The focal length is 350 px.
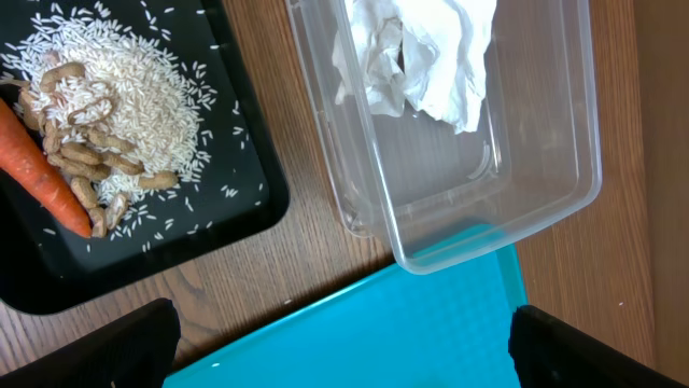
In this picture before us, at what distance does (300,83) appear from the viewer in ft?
0.953

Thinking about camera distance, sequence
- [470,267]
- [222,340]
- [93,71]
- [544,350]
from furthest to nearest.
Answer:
[470,267], [222,340], [93,71], [544,350]

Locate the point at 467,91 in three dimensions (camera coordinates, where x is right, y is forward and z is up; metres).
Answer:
(0.094, 0.270, 0.081)

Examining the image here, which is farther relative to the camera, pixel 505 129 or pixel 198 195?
pixel 505 129

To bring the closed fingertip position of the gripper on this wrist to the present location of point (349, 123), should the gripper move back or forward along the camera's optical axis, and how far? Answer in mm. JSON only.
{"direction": "forward", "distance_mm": 189}

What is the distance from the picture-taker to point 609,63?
1.331 feet

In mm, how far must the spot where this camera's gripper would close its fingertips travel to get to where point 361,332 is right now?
261

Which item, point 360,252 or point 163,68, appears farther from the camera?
point 360,252

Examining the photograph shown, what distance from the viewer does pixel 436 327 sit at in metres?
0.365

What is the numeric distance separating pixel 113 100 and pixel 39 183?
70mm

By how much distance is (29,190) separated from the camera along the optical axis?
0.734 feet

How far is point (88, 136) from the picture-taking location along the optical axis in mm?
227

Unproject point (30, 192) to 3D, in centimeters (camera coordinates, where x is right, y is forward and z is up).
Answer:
(-20.4, 22.4, 0.2)

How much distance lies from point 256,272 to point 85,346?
0.237 metres

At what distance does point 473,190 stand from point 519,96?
9.7 centimetres

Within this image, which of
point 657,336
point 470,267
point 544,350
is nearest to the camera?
point 544,350

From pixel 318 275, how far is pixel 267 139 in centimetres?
12.8

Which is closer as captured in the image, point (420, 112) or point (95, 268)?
point (95, 268)

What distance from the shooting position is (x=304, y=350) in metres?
0.319

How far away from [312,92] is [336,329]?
0.705 feet

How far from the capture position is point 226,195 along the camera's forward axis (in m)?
0.280

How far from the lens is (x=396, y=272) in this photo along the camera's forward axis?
340 millimetres

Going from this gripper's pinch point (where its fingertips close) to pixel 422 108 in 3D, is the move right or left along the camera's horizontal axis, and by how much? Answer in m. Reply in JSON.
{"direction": "right", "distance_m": 0.060}

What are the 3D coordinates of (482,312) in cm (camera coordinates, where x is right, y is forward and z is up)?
(15.1, 38.4, -12.9)

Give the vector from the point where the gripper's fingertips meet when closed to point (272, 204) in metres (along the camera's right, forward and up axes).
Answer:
(-0.060, 0.198, 0.026)

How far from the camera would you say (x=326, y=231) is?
314 mm

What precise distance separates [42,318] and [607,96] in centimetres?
59.3
